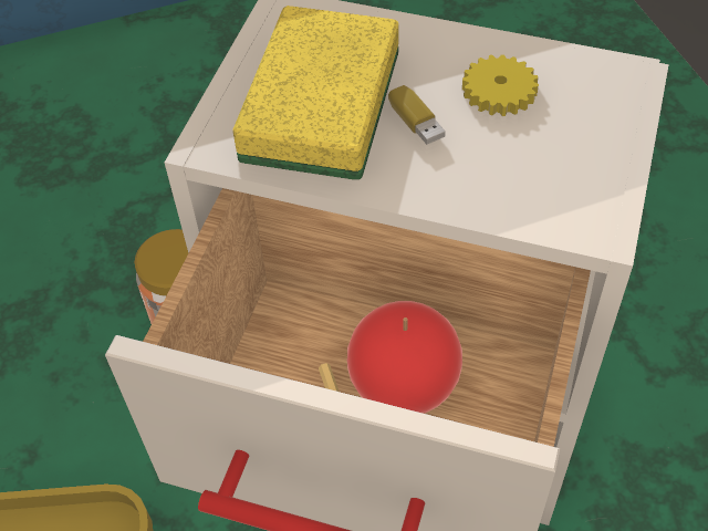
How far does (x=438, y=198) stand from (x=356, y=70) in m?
0.087

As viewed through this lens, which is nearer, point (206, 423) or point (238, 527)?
point (206, 423)

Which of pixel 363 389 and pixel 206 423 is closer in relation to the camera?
pixel 206 423

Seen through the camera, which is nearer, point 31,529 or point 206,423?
point 206,423

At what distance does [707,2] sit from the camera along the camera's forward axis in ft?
6.997

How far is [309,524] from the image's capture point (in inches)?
19.39

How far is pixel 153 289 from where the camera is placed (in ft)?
2.506

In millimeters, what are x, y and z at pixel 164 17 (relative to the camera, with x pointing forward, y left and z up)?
(1114, 212, 277)

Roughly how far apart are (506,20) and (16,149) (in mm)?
538

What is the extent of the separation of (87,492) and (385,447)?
366 mm

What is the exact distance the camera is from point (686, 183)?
945 mm

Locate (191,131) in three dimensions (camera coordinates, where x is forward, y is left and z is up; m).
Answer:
(0.548, 0.089, 0.074)

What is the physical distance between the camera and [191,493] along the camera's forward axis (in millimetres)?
770

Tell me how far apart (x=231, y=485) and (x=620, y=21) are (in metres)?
0.782

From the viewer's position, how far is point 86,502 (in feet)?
2.507

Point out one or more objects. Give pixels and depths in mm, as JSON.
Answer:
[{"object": "sponge", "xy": [318, 93], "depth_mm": 529}, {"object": "plug", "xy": [416, 114], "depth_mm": 537}, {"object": "gear", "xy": [500, 85], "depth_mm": 553}]

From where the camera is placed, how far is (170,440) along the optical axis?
0.538 metres

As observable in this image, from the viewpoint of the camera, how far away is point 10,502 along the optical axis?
755 millimetres
